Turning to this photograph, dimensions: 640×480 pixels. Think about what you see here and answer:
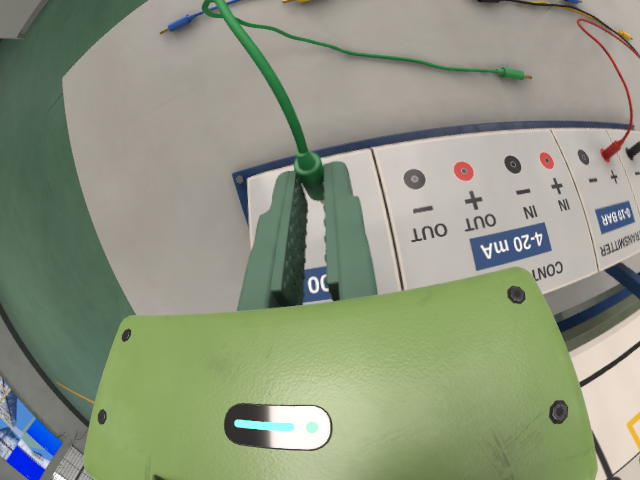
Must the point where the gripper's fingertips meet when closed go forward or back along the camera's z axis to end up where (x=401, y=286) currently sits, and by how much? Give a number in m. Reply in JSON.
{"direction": "forward", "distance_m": 0.079}

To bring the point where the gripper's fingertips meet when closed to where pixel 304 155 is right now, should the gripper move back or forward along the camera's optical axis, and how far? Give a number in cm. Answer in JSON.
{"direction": "back", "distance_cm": 3.8}

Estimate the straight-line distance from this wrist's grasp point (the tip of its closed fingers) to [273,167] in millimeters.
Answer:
156

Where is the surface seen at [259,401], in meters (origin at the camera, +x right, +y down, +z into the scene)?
(-0.010, 0.028, 0.038)

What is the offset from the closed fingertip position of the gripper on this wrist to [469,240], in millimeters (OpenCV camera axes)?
(132, 40, 60)

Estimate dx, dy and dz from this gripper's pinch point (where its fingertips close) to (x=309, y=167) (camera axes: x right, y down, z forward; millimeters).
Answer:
(-2, 8, -30)

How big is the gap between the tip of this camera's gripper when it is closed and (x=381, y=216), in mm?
101

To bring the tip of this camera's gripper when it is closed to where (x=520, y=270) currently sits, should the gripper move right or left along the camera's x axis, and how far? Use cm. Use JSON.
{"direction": "right", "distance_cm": 4.5}

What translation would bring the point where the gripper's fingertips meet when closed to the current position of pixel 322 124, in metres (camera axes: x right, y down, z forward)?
(0.005, -0.087, 0.125)

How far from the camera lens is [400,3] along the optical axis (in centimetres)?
19.8

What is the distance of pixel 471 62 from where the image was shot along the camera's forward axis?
215mm

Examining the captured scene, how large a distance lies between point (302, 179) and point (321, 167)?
0.010 metres

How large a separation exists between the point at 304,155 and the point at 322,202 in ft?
0.175

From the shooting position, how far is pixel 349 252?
2.96 inches

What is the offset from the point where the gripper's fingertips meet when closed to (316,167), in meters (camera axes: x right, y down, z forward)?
(0.001, 0.007, -0.029)

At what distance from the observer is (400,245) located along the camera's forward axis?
0.213 m

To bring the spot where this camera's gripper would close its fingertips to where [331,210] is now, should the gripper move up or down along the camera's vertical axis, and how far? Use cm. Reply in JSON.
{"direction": "down", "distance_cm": 2.9}

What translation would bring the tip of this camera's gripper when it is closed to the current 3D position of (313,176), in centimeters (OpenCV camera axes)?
(0.0, 1.1, -2.7)

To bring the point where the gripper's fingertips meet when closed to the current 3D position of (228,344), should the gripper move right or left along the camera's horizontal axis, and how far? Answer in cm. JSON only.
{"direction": "left", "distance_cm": 1.6}
